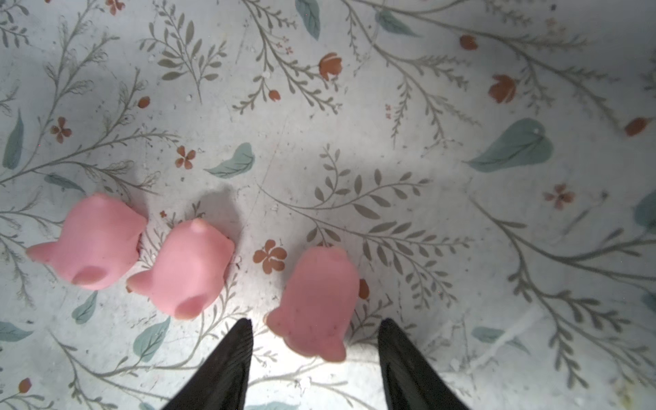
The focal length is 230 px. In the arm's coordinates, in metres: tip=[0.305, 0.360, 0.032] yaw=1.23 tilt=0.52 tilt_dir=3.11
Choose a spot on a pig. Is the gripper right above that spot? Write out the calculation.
Pig: pixel (316, 295)
Going straight down, the gripper lands at: (313, 331)
Offset right in the picture ≈ 0.002 m
Offset up in the picture ≈ 0.016 m
Picture right, in the arm's axes = (cos(yaw), sin(yaw)) = (cos(1.23), sin(1.23)) = (0.334, 0.942)
Picture up, in the arm's axes = (-sin(yaw), cos(yaw)) = (-0.942, 0.334)
Move = offset right * picture right + offset up * picture up = 0.002 * (0.334, 0.942) + 0.016 * (-0.942, 0.334) = (-0.014, 0.007) m
Target = tip + move = (0.305, 0.360) + (-0.014, 0.007) = (0.291, 0.367) m
Length of the move = sqrt((-0.014)^2 + 0.007^2) = 0.016 m
Lined up (within 0.02 m)? 0.016 < 0.02, so yes
